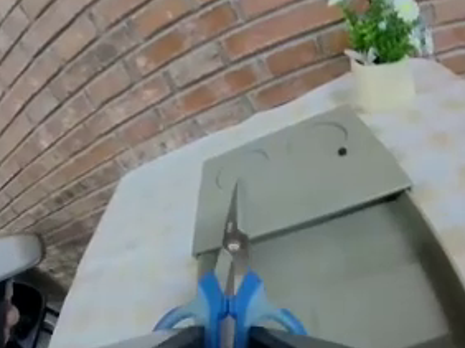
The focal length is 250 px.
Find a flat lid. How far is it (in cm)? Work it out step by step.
Position in the image: (295, 178)
Edge pixels: (196, 208), (383, 146)
Span in the image = √((383 − 196)² + (208 − 146)²) = 197 px
Physical span ≈ 23.6 cm
Distance from the camera = focal length × physical span / span in the image = 250 × 23.6 / 197 = 29.9 cm
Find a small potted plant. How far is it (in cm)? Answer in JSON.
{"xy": [385, 47], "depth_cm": 30.0}
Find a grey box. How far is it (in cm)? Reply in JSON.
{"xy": [386, 277], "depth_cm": 20.5}
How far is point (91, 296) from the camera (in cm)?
38.0
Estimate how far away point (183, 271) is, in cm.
32.7
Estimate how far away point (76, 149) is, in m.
0.581
